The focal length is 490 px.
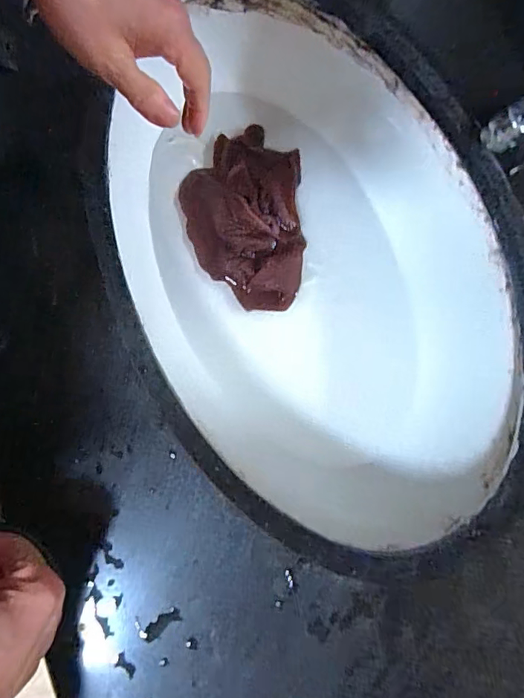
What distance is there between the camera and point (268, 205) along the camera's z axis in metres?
0.508

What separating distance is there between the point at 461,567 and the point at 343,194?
0.356m

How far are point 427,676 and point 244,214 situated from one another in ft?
1.312

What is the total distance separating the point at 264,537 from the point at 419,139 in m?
0.375

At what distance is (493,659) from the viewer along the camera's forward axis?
38.1cm

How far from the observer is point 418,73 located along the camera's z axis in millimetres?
429

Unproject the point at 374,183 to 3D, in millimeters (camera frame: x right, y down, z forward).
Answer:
(111, -183, 516)

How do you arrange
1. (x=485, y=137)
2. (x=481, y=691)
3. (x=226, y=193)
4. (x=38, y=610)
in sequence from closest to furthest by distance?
(x=38, y=610) < (x=485, y=137) < (x=481, y=691) < (x=226, y=193)

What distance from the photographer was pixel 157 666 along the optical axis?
0.353 m

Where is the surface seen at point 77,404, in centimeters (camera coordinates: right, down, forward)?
(-14.3, 3.7, 35.5)

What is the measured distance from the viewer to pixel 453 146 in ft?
1.459

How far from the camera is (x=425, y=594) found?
38.2 cm

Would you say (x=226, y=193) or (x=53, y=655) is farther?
(x=226, y=193)

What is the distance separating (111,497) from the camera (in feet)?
1.164

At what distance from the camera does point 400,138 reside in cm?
47.6

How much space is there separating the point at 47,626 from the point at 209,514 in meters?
0.126

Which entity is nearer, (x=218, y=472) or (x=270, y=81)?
(x=218, y=472)

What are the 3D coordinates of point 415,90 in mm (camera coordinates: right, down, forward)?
(133, -242, 438)

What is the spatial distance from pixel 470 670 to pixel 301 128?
0.493 meters

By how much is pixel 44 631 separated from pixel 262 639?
154 mm

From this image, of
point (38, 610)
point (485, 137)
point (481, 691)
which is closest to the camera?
point (38, 610)

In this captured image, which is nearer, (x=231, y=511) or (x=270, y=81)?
(x=231, y=511)

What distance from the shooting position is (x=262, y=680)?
14.21 inches
